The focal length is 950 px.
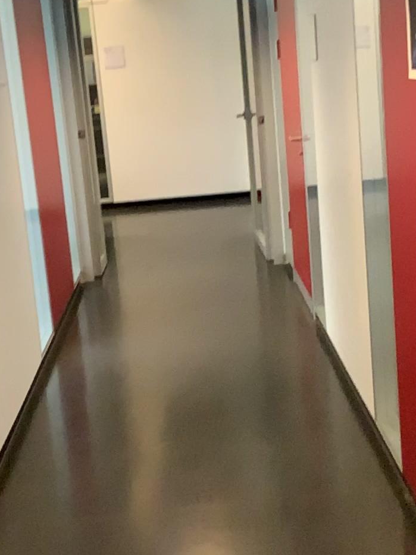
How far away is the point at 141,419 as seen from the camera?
167 inches

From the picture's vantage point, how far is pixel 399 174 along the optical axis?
278 cm

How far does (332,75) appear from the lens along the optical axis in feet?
13.7

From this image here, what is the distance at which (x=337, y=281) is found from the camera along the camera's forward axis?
14.4ft

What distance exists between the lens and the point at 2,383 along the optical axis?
4.02m

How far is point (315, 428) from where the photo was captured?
13.1 feet

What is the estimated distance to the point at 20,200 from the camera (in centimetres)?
450

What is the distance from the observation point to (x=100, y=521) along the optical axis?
11.0ft

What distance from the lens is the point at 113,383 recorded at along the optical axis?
4717 millimetres
